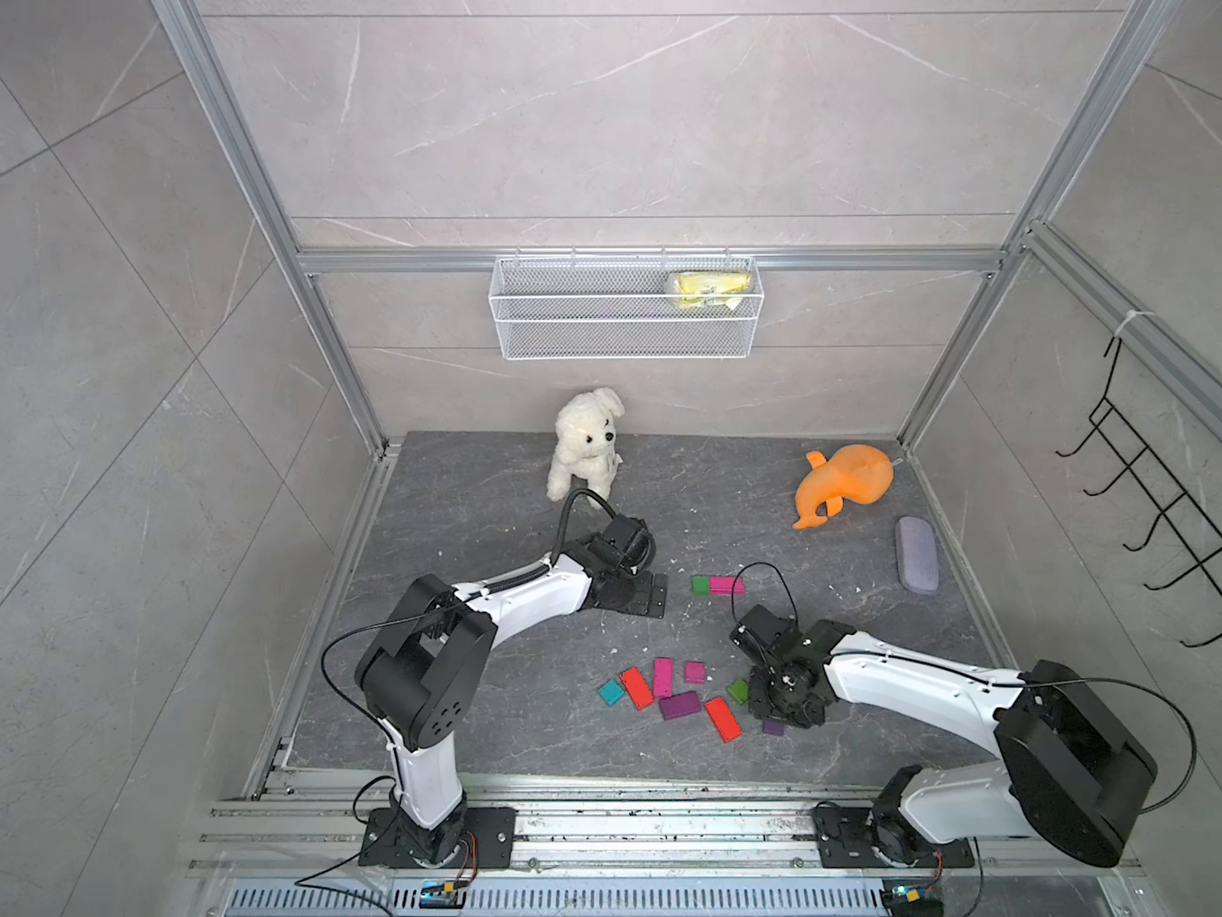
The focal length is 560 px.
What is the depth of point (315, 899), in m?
0.713
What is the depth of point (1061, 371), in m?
0.862
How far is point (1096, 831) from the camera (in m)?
0.412
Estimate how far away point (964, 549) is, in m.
1.111
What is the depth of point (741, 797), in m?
0.799
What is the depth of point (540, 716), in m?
0.861
